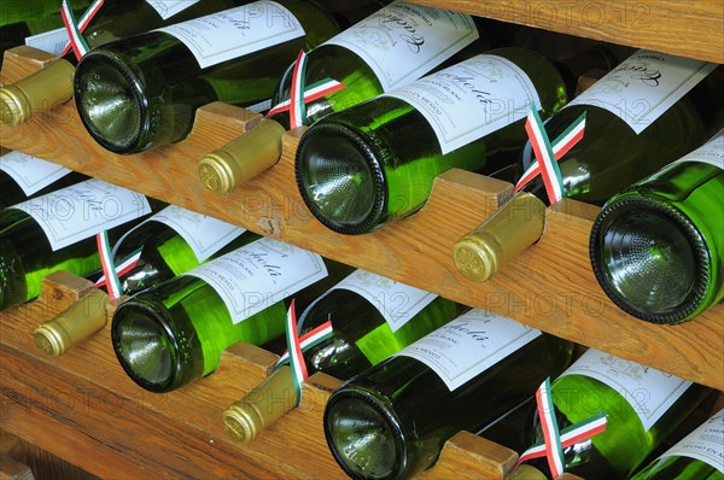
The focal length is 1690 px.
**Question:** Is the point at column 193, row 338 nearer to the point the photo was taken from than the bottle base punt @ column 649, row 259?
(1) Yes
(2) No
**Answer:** (2)

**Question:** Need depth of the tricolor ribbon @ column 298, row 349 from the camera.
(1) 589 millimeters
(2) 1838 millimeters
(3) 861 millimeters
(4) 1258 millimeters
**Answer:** (4)

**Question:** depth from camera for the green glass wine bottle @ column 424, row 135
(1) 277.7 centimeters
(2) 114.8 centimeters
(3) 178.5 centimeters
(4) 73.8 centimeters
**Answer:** (2)

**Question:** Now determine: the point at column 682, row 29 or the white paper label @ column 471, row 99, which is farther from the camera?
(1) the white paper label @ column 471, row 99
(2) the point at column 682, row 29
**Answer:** (1)

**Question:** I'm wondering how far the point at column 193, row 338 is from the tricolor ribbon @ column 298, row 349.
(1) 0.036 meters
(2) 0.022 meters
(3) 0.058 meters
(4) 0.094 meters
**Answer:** (4)

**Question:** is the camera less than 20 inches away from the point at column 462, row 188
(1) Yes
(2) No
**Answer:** (2)

